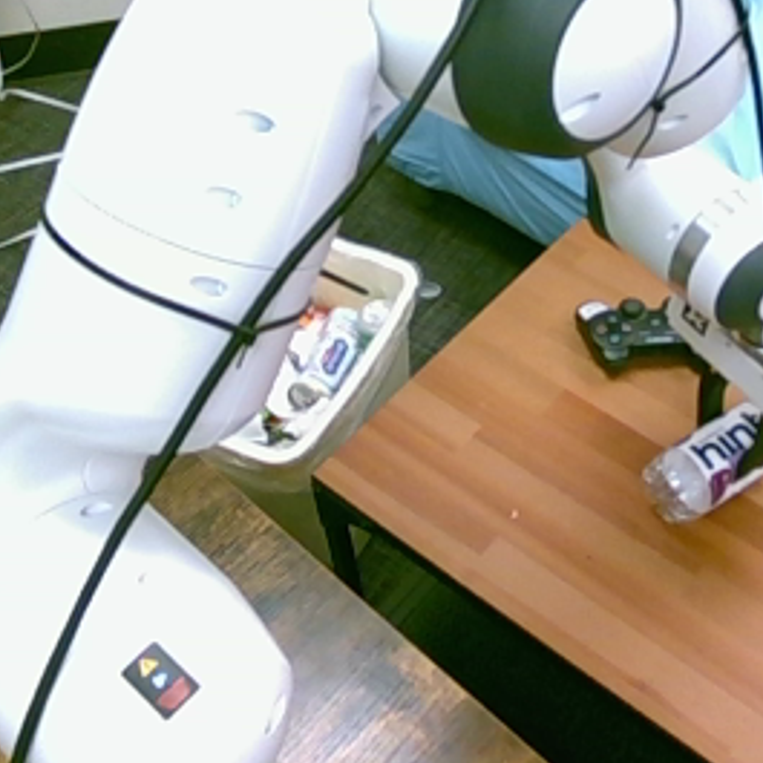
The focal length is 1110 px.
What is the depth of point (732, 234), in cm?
76.8
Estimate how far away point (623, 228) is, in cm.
82.7
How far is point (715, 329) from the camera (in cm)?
96.5
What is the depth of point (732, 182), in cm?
80.1
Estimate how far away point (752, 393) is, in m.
0.943
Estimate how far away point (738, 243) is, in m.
0.764
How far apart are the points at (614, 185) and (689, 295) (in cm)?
9.6
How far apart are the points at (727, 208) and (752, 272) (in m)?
0.051
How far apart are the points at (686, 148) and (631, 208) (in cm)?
20.3
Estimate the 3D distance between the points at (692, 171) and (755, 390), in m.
0.229
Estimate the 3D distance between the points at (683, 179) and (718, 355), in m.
0.223
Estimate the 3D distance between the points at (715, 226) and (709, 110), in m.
0.202
